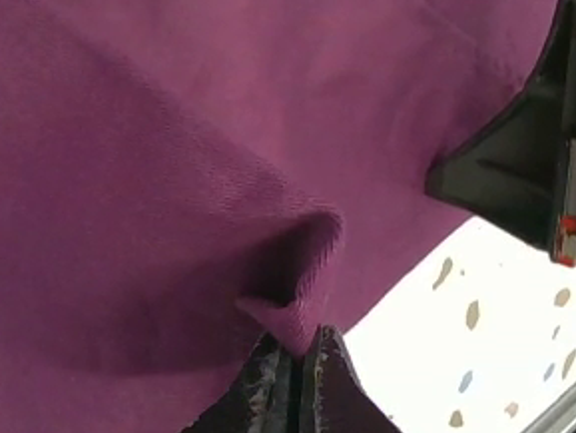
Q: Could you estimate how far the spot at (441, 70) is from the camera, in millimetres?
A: ~328 mm
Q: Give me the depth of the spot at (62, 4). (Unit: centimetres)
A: ~21.4 cm
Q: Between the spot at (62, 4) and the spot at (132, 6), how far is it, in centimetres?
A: ~2.1 cm
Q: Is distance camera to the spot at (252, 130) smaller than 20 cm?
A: nope
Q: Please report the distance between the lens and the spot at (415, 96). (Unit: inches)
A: ~12.7 in
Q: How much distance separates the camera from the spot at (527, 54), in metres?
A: ~0.371 m
